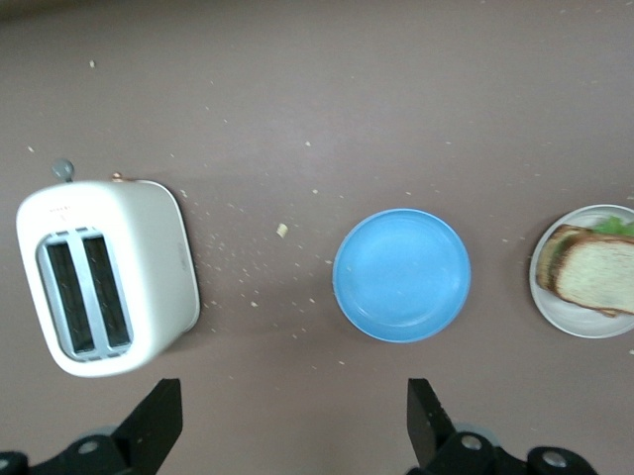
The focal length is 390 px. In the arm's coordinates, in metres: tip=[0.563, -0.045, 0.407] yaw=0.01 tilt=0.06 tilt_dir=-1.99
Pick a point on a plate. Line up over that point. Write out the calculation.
Plate: at (401, 272)
Going straight down, the gripper lands at: (320, 242)
Error right in the image ~ 0.121 m
Error up in the image ~ -0.046 m
Image right, in the arm's axes = (cos(yaw), sin(yaw)) = (cos(0.01), sin(0.01)) = (1.000, 0.010)
Image up, in the arm's axes = (-sin(yaw), cos(yaw)) = (-0.010, 1.000)
Move = error right * image right + error up * image up = 0.121 * (1.000, 0.010) + (-0.046) * (-0.010, 1.000) = (0.121, -0.045) m
New position = tip + move = (0.563, -0.045) + (0.121, -0.045) = (0.684, -0.090) m
Distance to move = sqrt(0.121**2 + (-0.045)**2) = 0.129 m
Lined up to begin with (within 0.02 m)? 0.129 >= 0.02, so no
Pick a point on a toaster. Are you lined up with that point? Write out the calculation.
Toaster: at (104, 247)
Going straight down, the gripper lands at: (320, 242)
Error right in the image ~ -0.248 m
Error up in the image ~ 0.017 m
Image right, in the arm's axes = (cos(yaw), sin(yaw)) = (cos(0.01), sin(0.01)) = (1.000, 0.010)
Image up, in the arm's axes = (-sin(yaw), cos(yaw)) = (-0.010, 1.000)
Move = error right * image right + error up * image up = -0.248 * (1.000, 0.010) + 0.017 * (-0.010, 1.000) = (-0.248, 0.015) m
New position = tip + move = (0.563, -0.045) + (-0.248, 0.015) = (0.315, -0.030) m
Distance to move = sqrt((-0.248)**2 + 0.015**2) = 0.248 m
Lined up (within 0.02 m)? 0.248 >= 0.02, so no
